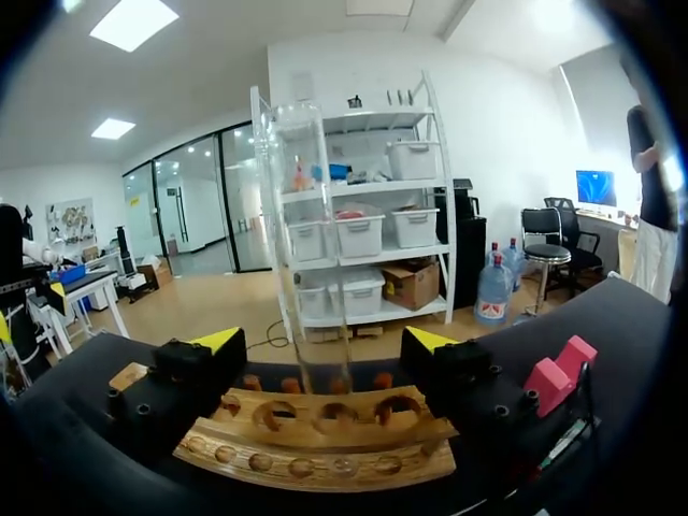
### Can you estimate how far the surface at (468, 248) is from the surface at (395, 76)?
1.52 metres

### Can you estimate how far the surface at (191, 108) is from the surface at (493, 253)?
4.17 metres

### Can you estimate how far the surface at (199, 233) is from the surface at (387, 349)?
3.67 metres

### In this picture, how far from the camera is the surface at (468, 248)?
1.44 metres

